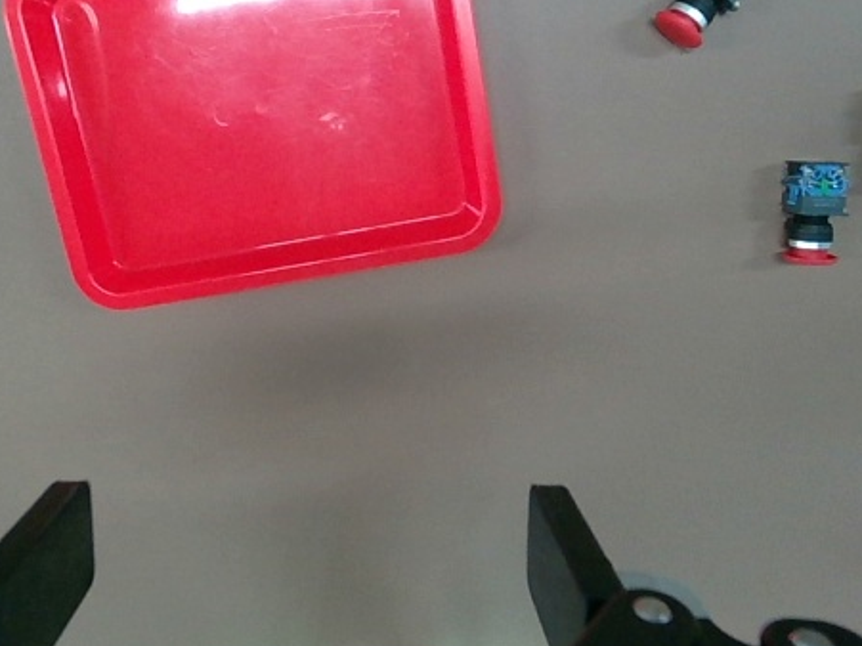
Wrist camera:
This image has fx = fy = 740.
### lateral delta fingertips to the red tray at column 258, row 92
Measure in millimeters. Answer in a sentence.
For the fingers to line up with the red tray at column 258, row 92, the hand should shift 67 mm to the left.

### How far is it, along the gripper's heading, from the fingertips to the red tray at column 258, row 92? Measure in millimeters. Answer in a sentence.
In the gripper's forward direction, the gap from the tips to the red tray at column 258, row 92 measures 412 mm.

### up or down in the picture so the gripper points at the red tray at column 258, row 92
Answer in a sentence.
As shown by the wrist cam, the gripper reaches the red tray at column 258, row 92 in aim by moving up.

